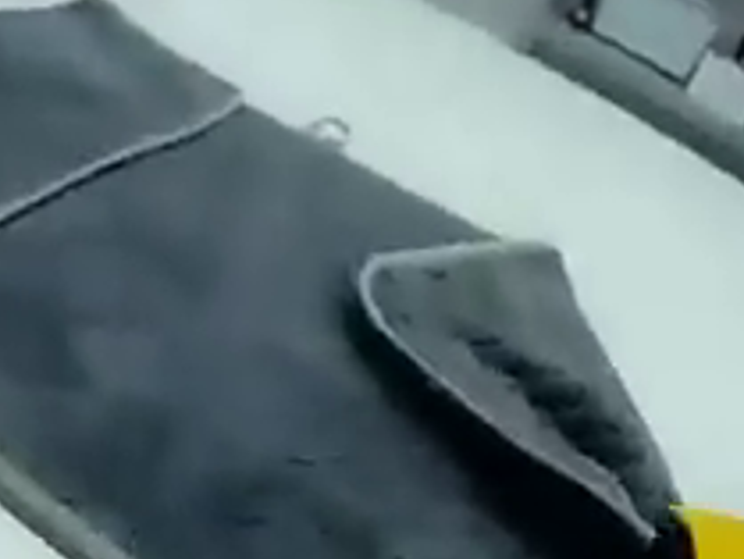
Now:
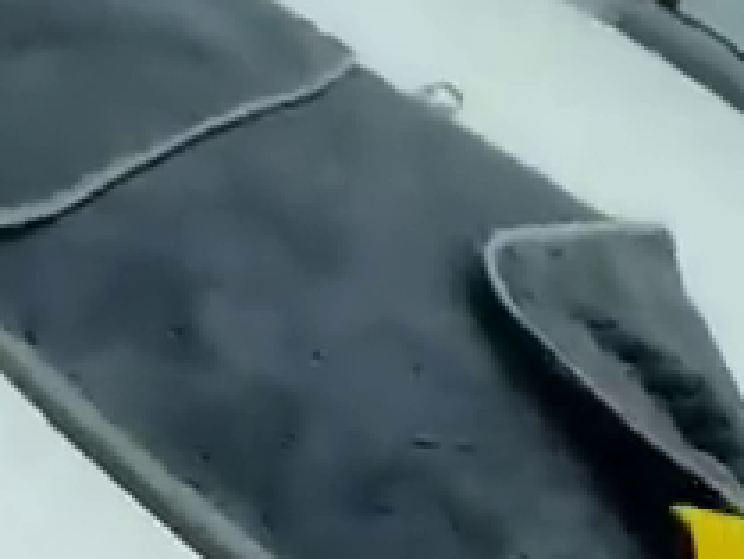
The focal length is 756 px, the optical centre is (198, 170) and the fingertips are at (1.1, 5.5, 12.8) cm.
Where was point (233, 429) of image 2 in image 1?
[107, 451]
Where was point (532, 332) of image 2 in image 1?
[406, 353]
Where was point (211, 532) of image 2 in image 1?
[83, 545]
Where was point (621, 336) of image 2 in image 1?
[503, 352]
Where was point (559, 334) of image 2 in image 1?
[436, 353]
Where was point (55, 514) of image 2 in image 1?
out of view
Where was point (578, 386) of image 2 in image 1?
[453, 402]
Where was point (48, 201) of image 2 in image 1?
out of view
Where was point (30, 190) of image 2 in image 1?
out of view
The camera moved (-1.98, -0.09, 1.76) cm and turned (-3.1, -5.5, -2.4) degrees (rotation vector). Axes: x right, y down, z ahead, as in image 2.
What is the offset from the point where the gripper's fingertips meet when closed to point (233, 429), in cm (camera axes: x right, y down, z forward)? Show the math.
In image 1: (107, 451)
Lens distortion: too large to triangulate
Depth: about 20.7 cm
Right of the camera: about 1.0 cm
Down from the camera: about 7.4 cm
From the fingertips = (right, down, depth) - fingertips = (1.0, 7.4, 20.7) - (1.1, 5.5, 12.8) = (-0.1, 1.9, 7.9) cm
Would closing now pinch that exact spot? no
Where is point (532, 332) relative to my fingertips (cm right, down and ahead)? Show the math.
In image 1: (406, 353)
Lens distortion: too large to triangulate
Depth: about 27.9 cm
Right of the camera: about 13.5 cm
Down from the camera: about 6.6 cm
From the fingertips = (right, down, depth) - fingertips = (13.5, 6.6, 27.9) - (1.1, 5.5, 12.8) = (12.4, 1.1, 15.1) cm
Would closing now pinch that exact spot? no
